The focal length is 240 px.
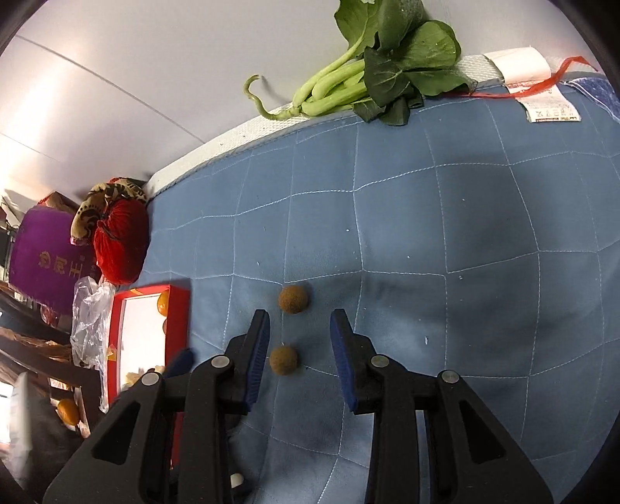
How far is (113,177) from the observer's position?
1.487ft

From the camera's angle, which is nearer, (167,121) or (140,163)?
(167,121)

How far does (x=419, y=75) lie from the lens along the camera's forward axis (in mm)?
139

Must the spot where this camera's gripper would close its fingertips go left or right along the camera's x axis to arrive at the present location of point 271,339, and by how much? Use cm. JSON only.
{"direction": "left", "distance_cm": 2.3}

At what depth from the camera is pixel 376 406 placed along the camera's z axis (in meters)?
0.063

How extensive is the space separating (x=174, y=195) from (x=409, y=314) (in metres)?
0.371

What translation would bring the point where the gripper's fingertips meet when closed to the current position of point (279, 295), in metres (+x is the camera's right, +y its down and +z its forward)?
(-0.015, -0.005, 0.051)

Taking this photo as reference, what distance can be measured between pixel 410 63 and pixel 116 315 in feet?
1.932

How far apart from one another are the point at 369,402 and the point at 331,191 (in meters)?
0.164

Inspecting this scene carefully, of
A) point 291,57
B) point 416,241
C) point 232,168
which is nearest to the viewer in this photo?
point 416,241

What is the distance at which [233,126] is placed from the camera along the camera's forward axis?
0.310 m

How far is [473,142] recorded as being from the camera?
5.10 inches

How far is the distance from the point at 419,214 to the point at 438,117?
0.093 meters

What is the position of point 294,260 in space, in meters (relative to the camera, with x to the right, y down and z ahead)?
(-0.002, 0.006, 0.196)

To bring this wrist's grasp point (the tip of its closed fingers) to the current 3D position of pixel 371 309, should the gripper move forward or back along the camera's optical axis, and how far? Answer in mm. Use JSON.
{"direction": "forward", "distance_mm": 24}

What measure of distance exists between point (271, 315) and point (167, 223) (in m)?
0.258

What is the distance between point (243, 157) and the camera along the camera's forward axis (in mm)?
273

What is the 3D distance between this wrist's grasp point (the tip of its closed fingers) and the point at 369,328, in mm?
54

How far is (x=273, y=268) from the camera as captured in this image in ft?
0.676

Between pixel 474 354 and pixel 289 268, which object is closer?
pixel 474 354

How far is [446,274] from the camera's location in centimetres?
12.8

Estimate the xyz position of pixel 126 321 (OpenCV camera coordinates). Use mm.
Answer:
(-329, 130, 359)

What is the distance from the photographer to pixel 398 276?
0.148 m

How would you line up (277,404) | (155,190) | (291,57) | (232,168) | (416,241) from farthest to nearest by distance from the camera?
(155,190) > (232,168) > (291,57) > (277,404) > (416,241)

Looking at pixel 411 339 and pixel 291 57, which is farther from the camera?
pixel 291 57

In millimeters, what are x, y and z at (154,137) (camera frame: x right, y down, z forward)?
(-252, -205, 328)

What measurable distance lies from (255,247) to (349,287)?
10.0cm
